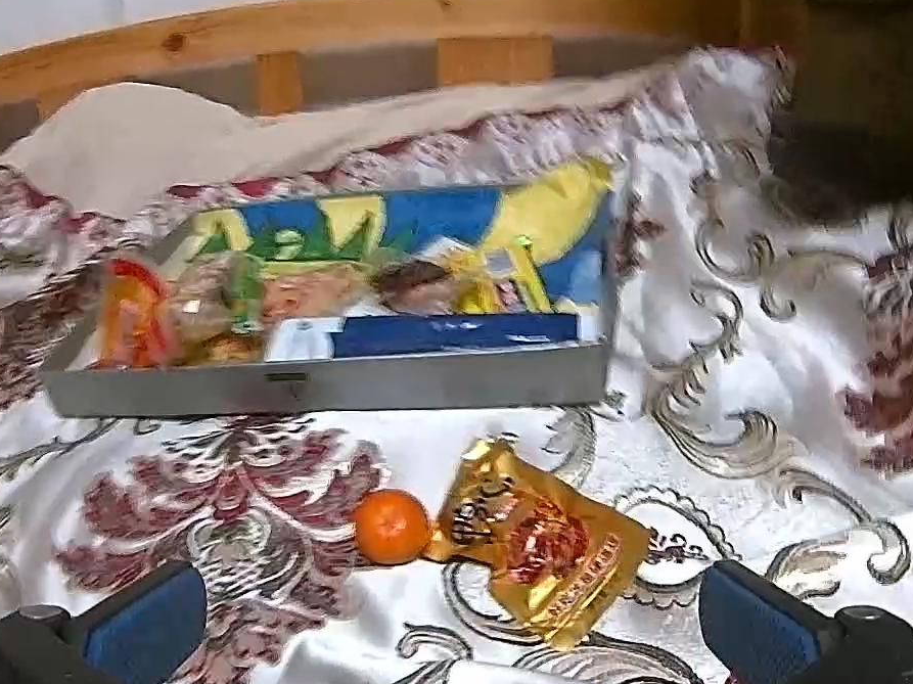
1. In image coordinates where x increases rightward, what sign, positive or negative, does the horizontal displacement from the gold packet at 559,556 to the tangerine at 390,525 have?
Negative
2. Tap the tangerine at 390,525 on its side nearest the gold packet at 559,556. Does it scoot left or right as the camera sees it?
Left
